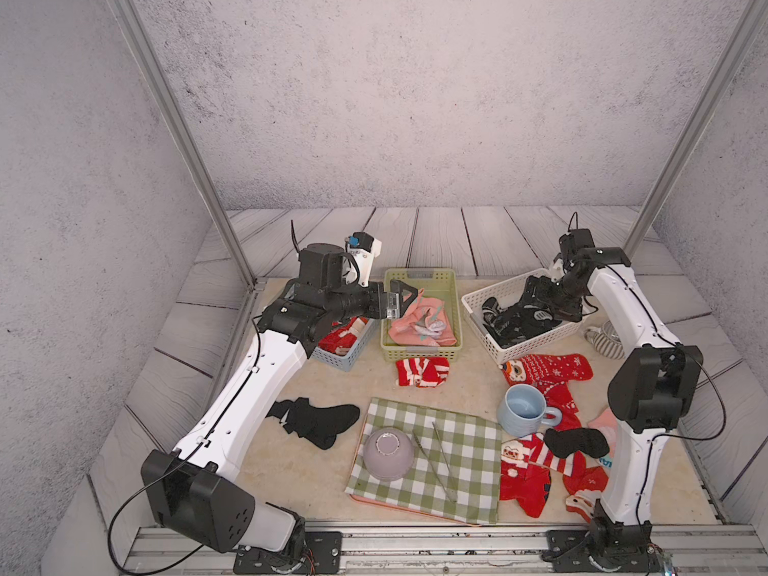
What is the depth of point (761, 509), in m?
0.760
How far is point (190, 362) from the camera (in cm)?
94.5
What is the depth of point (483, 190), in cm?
104.3
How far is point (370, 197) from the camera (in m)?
1.057
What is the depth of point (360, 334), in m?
1.025
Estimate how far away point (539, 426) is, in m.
0.907
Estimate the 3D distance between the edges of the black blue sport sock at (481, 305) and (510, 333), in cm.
11.1
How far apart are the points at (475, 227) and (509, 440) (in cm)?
59.5
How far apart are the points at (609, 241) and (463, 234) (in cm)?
44.8
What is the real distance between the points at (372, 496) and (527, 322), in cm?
58.3
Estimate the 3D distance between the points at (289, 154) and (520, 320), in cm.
74.2
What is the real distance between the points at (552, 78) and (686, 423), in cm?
88.3
